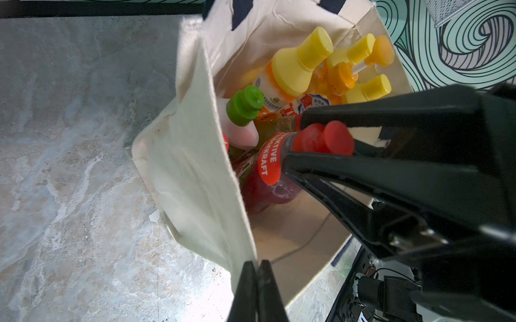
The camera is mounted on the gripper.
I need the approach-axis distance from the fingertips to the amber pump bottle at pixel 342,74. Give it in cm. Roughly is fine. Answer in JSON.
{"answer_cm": 20}
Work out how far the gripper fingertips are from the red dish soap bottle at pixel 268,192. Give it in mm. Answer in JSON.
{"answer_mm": 80}
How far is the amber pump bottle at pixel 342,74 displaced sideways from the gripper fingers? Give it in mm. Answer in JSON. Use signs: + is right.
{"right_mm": 117}
